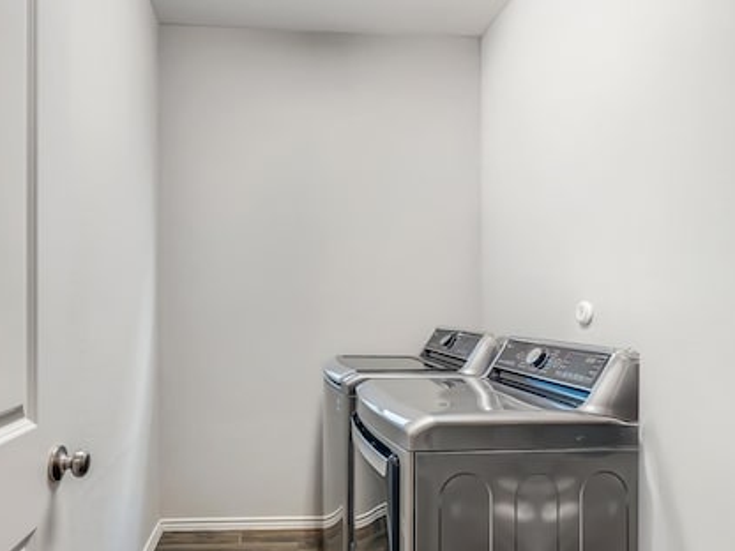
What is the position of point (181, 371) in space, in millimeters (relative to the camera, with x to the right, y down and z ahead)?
(-919, 473, 2595)

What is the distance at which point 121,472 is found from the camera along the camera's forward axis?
188 centimetres

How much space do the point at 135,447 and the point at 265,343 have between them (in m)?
0.82

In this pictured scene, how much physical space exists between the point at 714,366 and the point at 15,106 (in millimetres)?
1415

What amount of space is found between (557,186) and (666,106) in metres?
0.59

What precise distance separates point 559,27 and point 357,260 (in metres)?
1.27

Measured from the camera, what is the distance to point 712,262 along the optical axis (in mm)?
1324

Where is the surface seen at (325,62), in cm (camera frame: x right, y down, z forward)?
(-22, -105, 280)

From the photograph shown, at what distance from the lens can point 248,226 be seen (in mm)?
2691

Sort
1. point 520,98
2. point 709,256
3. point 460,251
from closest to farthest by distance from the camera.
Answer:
1. point 709,256
2. point 520,98
3. point 460,251

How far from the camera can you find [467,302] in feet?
9.42

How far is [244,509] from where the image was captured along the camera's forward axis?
8.56 feet

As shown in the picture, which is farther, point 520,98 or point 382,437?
point 520,98

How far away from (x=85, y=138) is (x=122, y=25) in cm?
65

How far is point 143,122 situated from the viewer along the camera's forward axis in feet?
7.59

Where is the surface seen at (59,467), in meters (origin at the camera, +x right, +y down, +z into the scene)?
(-0.48, 0.30, 0.78)

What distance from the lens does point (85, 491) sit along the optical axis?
1497 mm

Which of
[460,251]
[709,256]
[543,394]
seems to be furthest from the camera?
[460,251]

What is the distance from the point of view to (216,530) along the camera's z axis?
2554 millimetres

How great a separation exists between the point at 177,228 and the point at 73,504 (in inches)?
59.4

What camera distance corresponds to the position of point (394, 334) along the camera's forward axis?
9.18 feet

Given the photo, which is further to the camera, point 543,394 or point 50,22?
point 543,394

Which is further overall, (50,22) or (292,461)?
(292,461)
